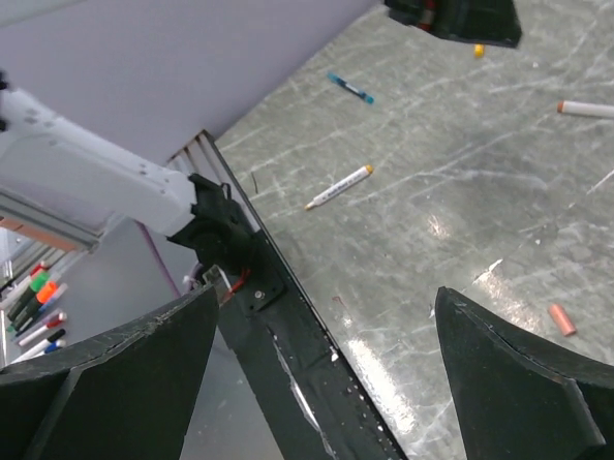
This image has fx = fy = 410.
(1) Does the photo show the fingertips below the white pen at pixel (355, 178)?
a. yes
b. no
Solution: a
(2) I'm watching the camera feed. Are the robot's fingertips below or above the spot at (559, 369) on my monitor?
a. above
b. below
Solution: a
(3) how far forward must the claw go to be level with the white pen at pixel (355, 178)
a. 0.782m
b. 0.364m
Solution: b
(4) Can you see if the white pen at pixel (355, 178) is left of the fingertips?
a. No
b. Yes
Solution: a
